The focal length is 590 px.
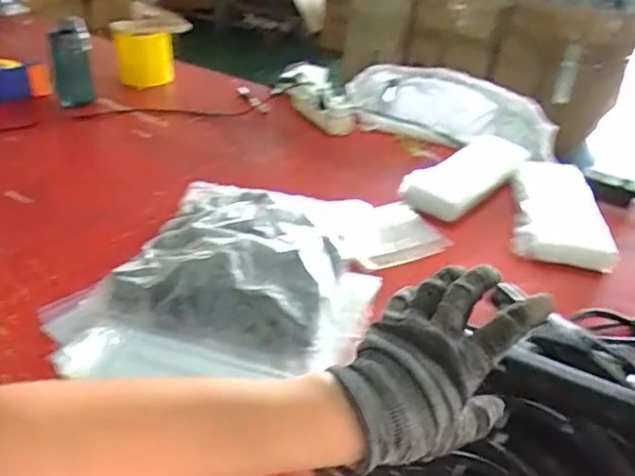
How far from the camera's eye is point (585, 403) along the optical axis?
0.421 meters

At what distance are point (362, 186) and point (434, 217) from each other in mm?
213

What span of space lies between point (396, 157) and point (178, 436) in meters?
0.955

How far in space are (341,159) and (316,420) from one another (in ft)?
2.879

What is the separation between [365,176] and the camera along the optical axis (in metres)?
1.156

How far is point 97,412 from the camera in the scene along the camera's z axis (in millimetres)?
298

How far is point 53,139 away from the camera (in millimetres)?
1159

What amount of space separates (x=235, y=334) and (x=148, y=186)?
1.289 feet

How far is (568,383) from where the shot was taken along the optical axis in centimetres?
42.1

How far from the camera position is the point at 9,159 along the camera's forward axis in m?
1.078

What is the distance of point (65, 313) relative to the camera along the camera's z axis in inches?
27.43

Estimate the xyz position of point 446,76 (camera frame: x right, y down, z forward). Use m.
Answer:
(0.336, -0.420, 1.540)

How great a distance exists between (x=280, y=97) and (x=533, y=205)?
2.172 feet

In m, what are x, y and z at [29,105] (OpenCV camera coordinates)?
(-0.640, -0.296, 1.315)

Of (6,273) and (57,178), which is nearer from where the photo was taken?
(6,273)

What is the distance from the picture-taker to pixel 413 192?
3.354ft

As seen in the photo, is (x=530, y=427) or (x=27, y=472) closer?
(x=27, y=472)

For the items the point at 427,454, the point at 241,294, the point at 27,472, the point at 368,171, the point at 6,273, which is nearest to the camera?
the point at 27,472

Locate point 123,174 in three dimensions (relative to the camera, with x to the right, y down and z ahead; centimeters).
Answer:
(-33.7, -11.1, 102.6)

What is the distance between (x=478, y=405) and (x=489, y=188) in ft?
2.404

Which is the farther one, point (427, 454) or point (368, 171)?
point (368, 171)

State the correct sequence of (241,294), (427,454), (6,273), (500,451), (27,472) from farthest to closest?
(6,273), (241,294), (500,451), (427,454), (27,472)

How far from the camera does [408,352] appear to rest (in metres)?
0.348
